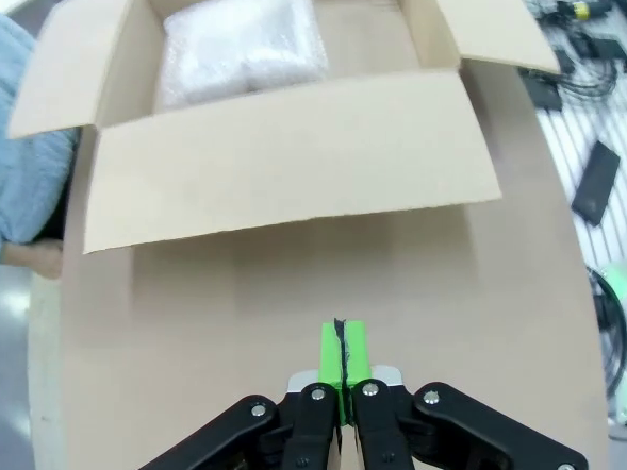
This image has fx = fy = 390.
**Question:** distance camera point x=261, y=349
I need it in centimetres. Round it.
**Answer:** I'd estimate 35 cm.

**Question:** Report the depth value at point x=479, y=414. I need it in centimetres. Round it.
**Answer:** Close to 9 cm.

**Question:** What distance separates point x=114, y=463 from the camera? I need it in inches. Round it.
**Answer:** Approximately 13 in.

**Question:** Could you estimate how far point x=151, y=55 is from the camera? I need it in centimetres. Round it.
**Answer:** 45 cm from the camera.

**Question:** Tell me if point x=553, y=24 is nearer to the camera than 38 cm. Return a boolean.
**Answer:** False

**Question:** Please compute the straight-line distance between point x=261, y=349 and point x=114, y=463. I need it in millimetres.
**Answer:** Around 215 mm.

